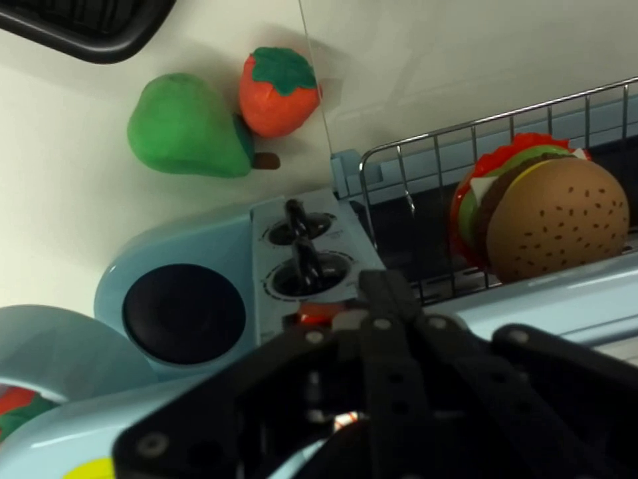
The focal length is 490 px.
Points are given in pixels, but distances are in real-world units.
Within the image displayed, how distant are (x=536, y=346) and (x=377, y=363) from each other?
4.2 centimetres

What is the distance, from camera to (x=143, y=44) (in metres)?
0.292

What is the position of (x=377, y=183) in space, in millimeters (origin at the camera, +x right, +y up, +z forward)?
(39, 38, 337)

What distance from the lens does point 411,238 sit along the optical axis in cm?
35.5

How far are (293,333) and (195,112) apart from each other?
0.199m

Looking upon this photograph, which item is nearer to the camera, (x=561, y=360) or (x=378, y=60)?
(x=561, y=360)

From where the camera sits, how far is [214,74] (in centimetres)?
32.4

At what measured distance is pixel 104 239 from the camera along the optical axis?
14.23 inches

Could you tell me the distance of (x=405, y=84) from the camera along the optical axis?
0.343 metres

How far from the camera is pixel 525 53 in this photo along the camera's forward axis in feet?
1.130

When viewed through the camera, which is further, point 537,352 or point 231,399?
point 537,352

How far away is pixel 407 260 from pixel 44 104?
27.4 cm

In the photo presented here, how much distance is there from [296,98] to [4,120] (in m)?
0.202

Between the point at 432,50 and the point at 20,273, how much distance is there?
34.5 cm

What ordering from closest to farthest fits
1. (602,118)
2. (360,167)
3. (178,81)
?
1. (178,81)
2. (360,167)
3. (602,118)

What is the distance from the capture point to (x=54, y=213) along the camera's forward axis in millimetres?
349

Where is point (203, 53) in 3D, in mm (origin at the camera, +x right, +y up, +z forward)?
(-77, 123, 318)

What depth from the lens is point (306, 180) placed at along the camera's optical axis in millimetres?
362

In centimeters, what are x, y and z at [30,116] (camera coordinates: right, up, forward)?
(-19.6, 8.4, 32.0)

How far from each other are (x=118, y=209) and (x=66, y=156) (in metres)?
0.051

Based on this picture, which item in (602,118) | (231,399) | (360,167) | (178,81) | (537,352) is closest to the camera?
(231,399)

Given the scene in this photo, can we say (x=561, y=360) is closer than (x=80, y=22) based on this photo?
Yes

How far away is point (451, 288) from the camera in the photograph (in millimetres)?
364
